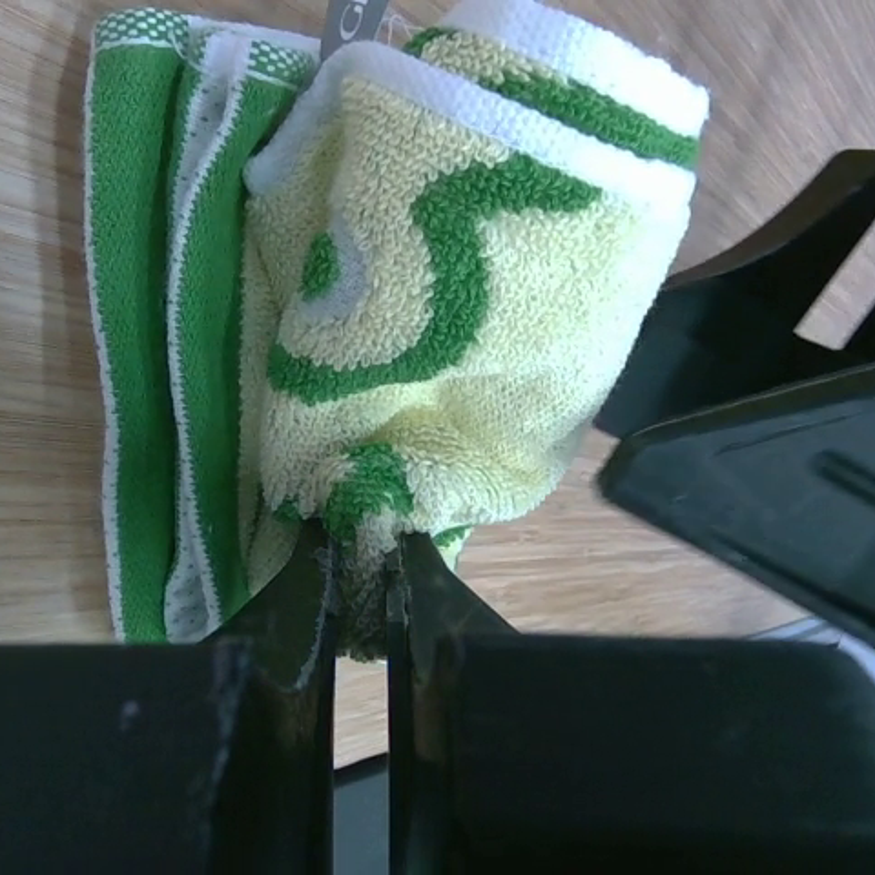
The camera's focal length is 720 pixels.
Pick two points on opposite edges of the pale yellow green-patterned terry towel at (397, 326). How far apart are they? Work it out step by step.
Physical span: about 7.8 cm
Edges: (165, 302), (627, 350)
Apparent span = sqrt((627 - 165)^2 + (350 - 302)^2) = 464 px
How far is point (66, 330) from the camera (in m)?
0.121
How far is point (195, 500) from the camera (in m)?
0.130
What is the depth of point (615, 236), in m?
0.105
